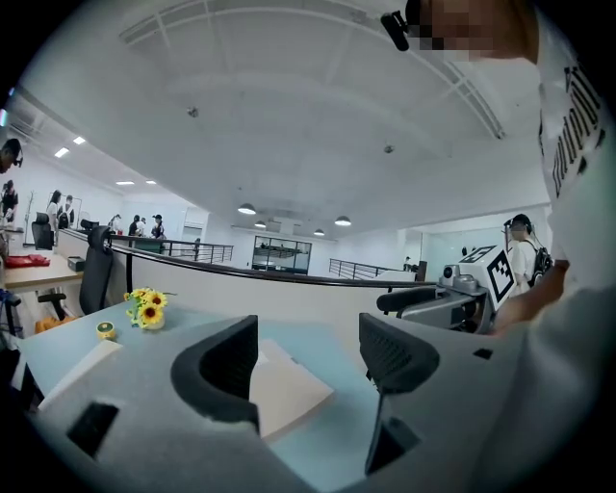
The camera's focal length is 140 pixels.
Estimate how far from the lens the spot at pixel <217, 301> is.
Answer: Close to 0.71 m.
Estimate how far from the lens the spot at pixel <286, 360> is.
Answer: Close to 0.38 m.
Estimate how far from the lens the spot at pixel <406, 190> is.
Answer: Close to 3.17 m.
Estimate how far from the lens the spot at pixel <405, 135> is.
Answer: Close to 2.06 m.
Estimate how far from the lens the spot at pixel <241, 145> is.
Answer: Close to 2.90 m.
